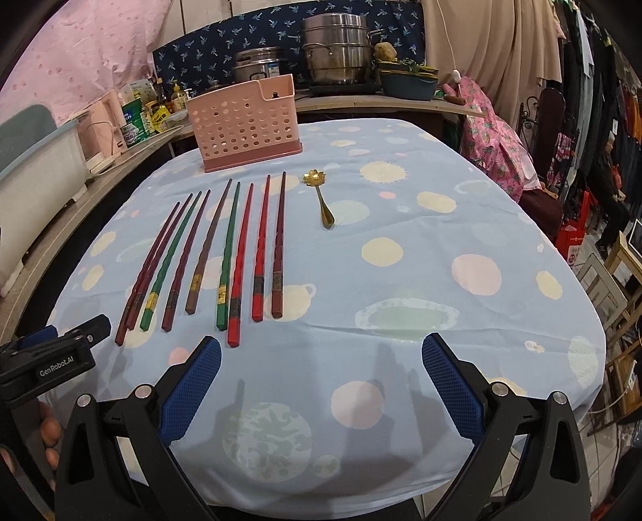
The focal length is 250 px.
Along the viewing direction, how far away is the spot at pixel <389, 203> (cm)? approx. 25.7 centimeters
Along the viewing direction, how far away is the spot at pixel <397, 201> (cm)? approx. 25.9 centimeters
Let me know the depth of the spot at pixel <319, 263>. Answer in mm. approx. 207 millimeters
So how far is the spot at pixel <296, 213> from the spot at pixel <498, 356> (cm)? approx. 23.0 centimeters
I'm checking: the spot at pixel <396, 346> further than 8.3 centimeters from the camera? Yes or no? yes
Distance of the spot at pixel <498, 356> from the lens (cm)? approx. 12.8 centimeters
